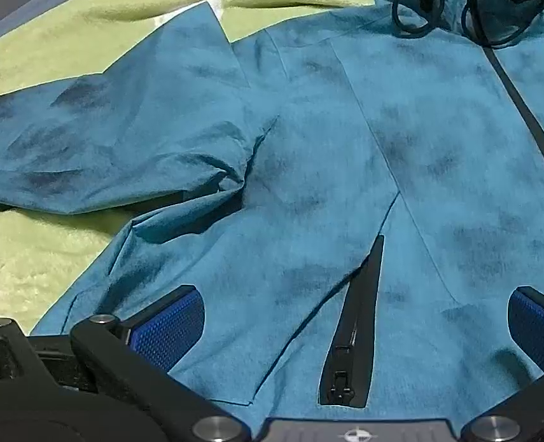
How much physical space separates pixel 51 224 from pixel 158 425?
1.161 feet

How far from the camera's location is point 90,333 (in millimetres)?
97

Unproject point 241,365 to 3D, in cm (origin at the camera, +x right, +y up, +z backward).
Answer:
(-1.7, -7.1, -22.7)

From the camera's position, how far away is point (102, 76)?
56.1 centimetres

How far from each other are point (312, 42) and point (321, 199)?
0.899ft

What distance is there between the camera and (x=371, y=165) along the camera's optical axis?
0.384 metres

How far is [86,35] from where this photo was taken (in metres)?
0.730

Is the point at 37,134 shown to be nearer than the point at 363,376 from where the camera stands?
No

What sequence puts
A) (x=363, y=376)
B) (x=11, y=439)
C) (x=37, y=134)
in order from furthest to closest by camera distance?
(x=37, y=134) > (x=363, y=376) > (x=11, y=439)

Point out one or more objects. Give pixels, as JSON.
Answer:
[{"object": "teal hooded jacket", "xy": [418, 129]}, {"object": "pocket zipper", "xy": [354, 339]}]

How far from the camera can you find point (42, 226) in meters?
0.376

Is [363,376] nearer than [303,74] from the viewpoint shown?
Yes

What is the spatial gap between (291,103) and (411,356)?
0.310m

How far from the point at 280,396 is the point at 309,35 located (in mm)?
474

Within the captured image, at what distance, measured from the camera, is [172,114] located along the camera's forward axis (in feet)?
1.372

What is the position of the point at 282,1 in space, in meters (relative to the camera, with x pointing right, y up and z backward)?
(0.008, 0.383, -0.771)

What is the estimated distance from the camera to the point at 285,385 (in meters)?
0.212

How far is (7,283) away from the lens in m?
0.328
